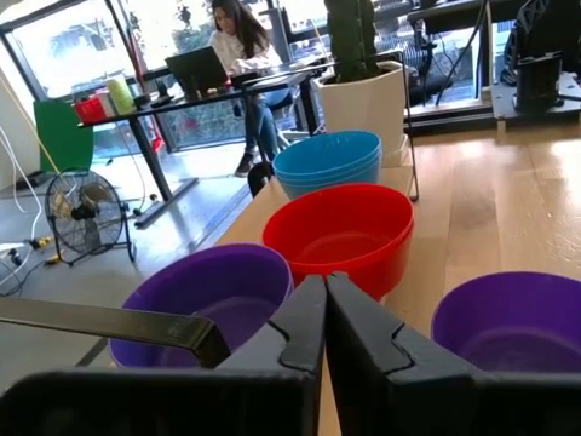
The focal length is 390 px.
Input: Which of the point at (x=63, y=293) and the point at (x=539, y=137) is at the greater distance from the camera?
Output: Farther: the point at (x=63, y=293)
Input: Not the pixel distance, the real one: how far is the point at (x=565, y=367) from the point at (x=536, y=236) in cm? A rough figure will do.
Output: They're about 17 centimeters apart.
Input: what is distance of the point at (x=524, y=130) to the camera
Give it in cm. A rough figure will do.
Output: Approximately 62 centimeters.
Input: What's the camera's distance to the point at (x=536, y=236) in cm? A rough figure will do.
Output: Its depth is about 39 centimeters.
